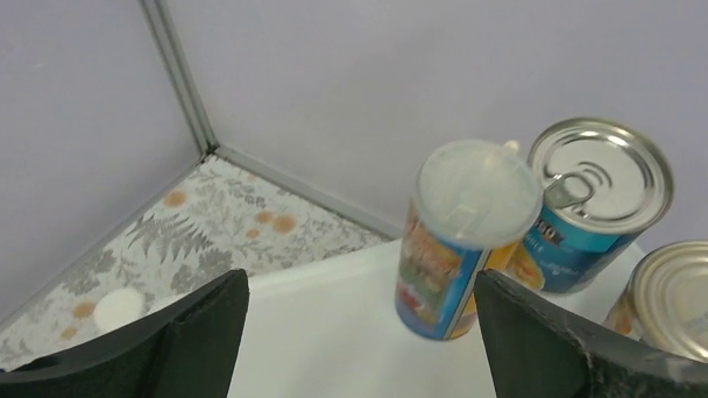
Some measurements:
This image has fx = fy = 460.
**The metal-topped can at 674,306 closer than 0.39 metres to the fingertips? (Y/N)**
Y.

